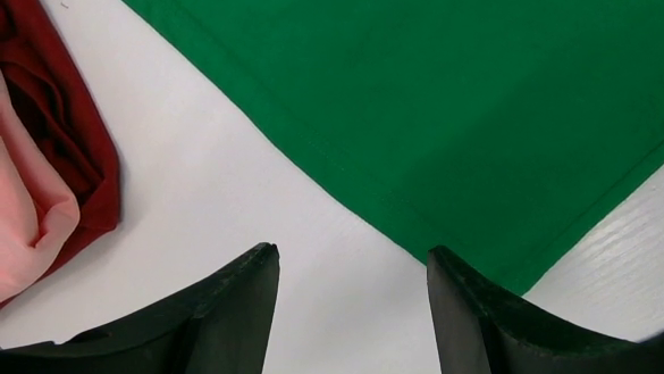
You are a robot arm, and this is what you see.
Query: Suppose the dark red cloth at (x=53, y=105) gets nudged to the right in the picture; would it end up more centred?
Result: yes
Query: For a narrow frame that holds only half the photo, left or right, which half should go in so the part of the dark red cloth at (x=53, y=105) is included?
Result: left
